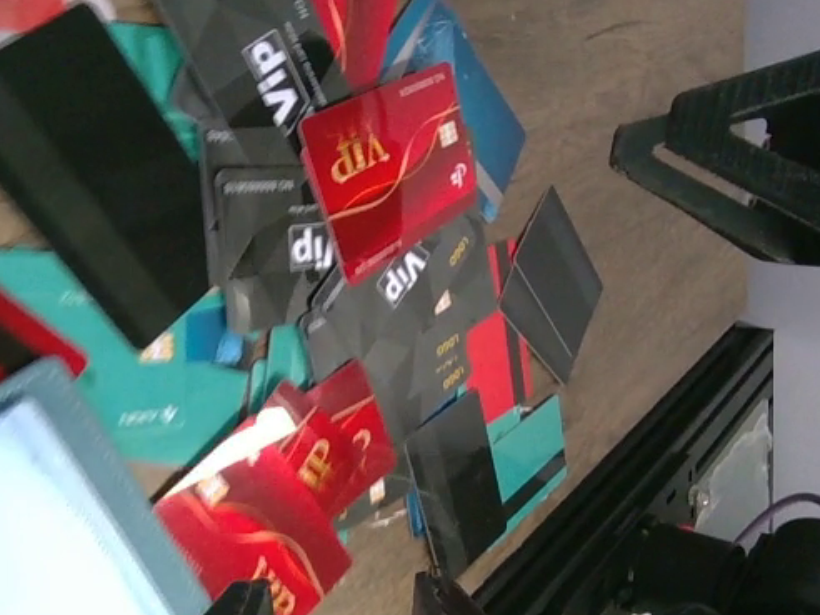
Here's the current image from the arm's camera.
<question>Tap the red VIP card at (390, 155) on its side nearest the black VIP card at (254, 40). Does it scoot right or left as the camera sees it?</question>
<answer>Right</answer>
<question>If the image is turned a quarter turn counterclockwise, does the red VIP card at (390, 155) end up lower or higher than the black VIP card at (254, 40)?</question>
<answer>Higher</answer>
